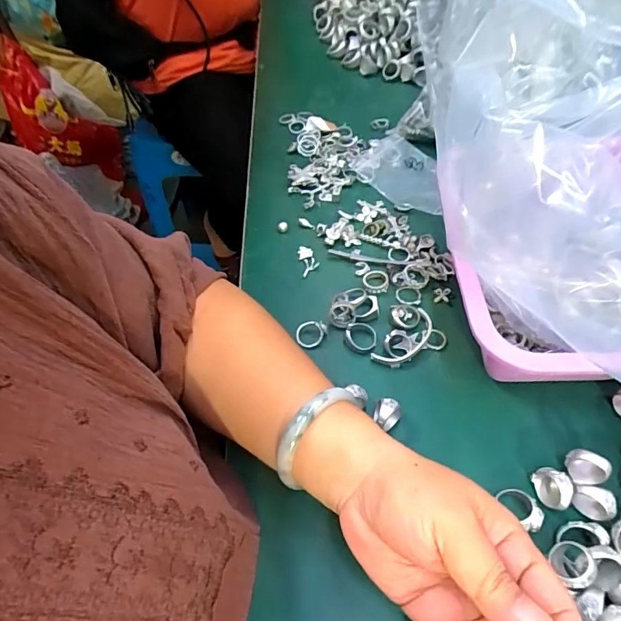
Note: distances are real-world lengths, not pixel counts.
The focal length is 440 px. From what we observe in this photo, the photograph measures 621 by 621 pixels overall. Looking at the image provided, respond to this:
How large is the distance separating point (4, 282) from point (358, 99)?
1.707 ft

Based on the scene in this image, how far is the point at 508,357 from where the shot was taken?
267 millimetres

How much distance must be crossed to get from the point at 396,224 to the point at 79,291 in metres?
0.311

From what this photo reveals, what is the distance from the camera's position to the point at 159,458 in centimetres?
21.4

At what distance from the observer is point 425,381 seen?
343 mm

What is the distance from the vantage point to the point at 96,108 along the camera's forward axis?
1366 mm

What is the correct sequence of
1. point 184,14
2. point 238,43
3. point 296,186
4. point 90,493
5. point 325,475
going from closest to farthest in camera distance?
point 90,493, point 325,475, point 296,186, point 184,14, point 238,43

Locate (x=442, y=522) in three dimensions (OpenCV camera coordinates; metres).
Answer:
(0.059, 0.094, 0.189)

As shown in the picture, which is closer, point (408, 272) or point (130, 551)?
point (130, 551)

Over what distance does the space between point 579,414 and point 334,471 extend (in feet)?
0.683

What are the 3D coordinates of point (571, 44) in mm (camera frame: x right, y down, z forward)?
(152, -153, 262)

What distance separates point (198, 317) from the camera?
0.300 m

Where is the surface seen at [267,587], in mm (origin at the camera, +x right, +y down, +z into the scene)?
(-27, 175, 268)

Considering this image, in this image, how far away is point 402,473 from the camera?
0.212m

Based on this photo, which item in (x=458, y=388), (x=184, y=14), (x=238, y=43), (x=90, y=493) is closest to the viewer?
(x=90, y=493)

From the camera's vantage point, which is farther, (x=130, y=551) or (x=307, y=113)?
(x=307, y=113)

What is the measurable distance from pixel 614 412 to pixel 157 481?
0.318m

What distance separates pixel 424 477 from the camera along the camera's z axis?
20.9cm

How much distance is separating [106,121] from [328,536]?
4.871 feet

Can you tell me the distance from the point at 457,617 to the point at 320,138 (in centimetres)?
47.0

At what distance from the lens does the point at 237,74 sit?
85.7cm

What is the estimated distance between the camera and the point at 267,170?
49.9 centimetres

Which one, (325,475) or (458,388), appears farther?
(458,388)
